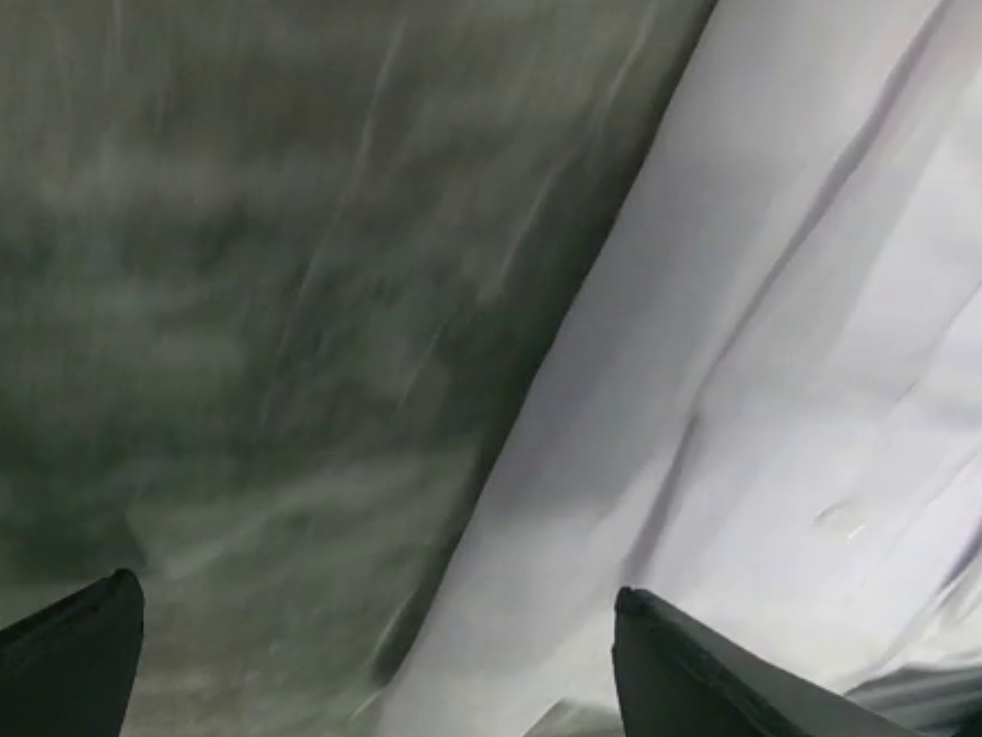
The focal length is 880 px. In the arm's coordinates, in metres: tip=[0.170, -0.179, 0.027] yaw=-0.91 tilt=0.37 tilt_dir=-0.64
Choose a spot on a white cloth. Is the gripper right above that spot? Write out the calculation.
White cloth: at (823, 417)
Going straight down, the gripper lands at: (338, 516)
Gap right in the image ≈ 0.110 m
Gap up in the image ≈ -0.004 m
Image right, in the arm's axes = (cos(yaw), sin(yaw)) = (cos(-0.91), sin(-0.91)) = (0.614, -0.790)
Image up, in the arm's axes = (-sin(yaw), cos(yaw)) = (0.790, 0.614)
Move = gap right × image right + gap up × image up = 0.110 × (0.614, -0.790) + (-0.004) × (0.790, 0.614) = (0.064, -0.089) m
New position = tip + move = (0.170, -0.179) + (0.064, -0.089) = (0.234, -0.268) m
Length of the move = √(0.064² + (-0.089)²) = 0.110 m
Lined up (within 0.02 m)? 0.110 ≥ 0.02, so no
